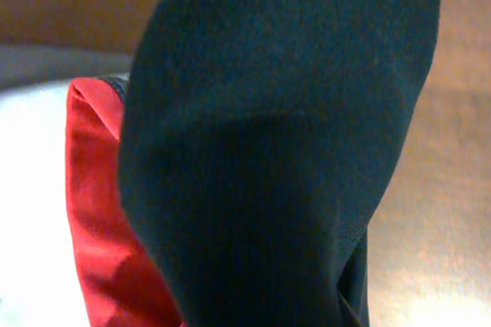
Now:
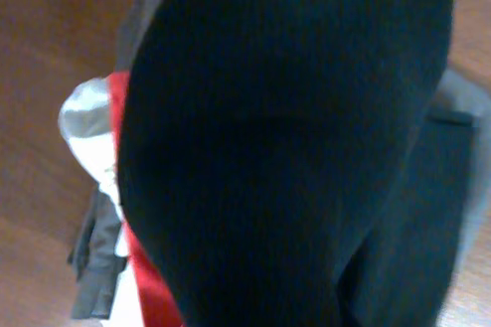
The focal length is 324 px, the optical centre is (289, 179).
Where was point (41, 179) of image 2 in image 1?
out of view
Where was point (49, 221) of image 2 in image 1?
out of view
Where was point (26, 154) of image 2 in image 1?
out of view
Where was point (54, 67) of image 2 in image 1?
out of view
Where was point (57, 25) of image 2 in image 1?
out of view
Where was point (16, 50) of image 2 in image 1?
out of view
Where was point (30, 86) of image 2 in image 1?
out of view
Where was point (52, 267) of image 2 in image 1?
out of view
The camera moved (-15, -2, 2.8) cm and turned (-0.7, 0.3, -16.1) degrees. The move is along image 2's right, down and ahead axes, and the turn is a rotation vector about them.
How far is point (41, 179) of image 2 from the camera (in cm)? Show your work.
Match in image 1: out of view, so can't triangulate
Estimated depth ≈ 28.4 cm
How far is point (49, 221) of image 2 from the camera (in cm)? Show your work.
Match in image 1: out of view, so can't triangulate
Estimated depth ≈ 28.6 cm
